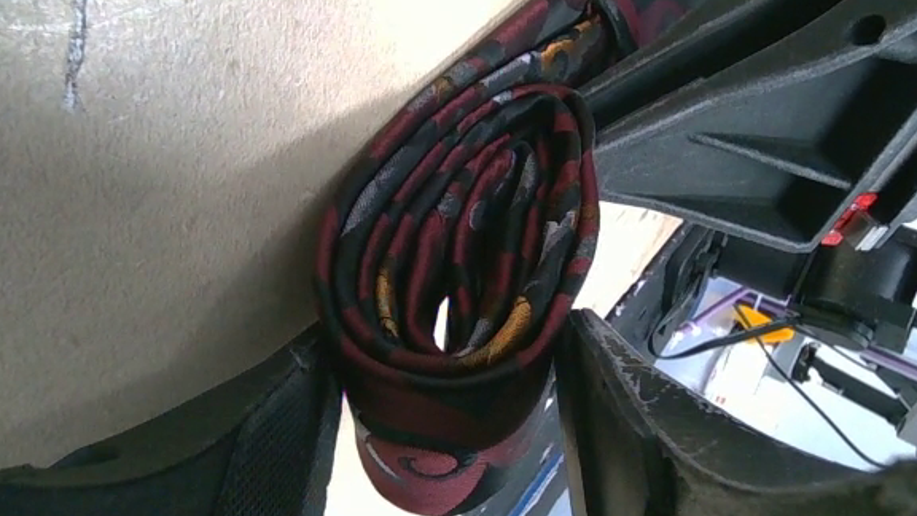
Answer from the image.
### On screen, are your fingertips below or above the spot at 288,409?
above

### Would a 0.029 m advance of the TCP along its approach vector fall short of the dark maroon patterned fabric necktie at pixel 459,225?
no

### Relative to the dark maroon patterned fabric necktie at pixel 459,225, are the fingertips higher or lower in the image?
lower

